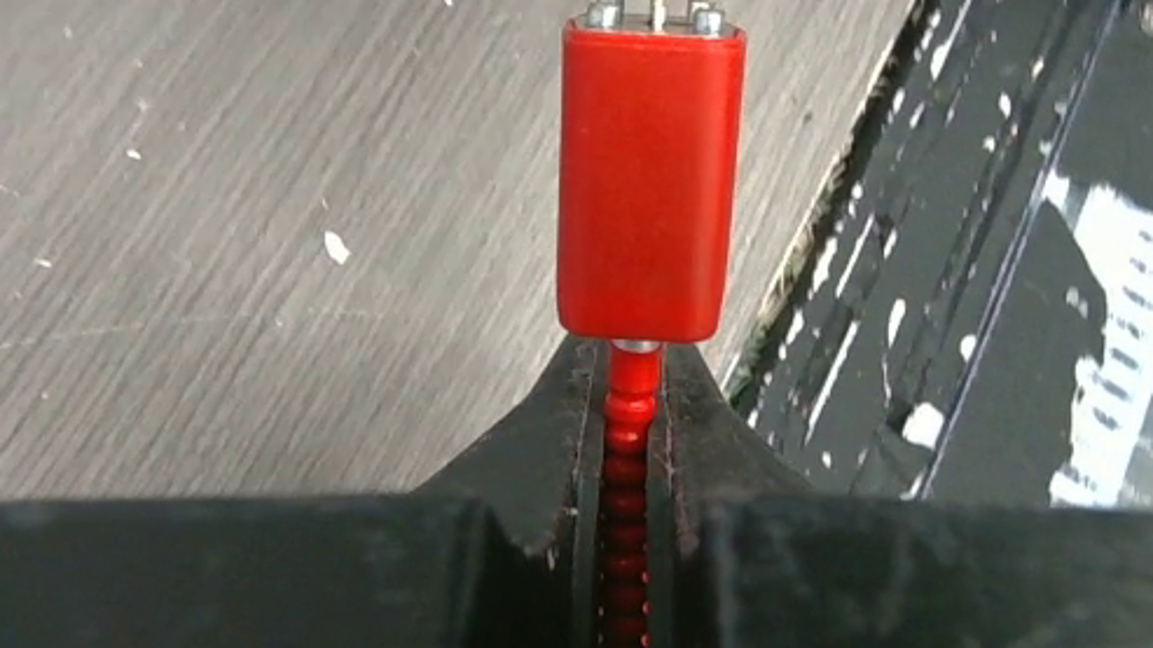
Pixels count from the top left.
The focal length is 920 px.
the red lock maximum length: 3.0cm.
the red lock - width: 1.7cm.
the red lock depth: 8.6cm.
